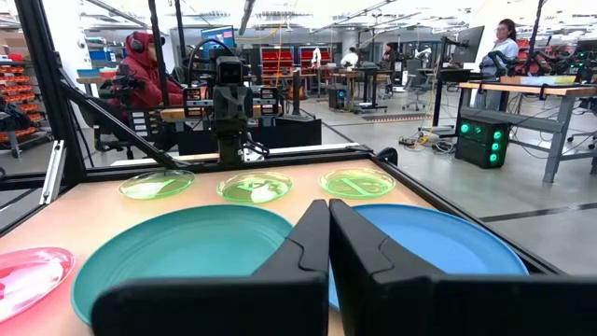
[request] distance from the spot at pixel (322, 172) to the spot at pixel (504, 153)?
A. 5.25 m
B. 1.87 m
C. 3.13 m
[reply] C
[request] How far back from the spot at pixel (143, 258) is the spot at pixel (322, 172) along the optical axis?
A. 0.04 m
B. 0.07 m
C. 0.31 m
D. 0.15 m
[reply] C
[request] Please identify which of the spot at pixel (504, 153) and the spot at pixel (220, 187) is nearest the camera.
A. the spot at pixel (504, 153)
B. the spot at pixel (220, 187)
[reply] B
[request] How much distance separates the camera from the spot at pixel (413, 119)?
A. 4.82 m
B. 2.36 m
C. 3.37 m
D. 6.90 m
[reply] A
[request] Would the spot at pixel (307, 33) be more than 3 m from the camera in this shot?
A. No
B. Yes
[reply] B
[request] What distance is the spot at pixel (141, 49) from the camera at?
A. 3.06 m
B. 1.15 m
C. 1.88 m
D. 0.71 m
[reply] C
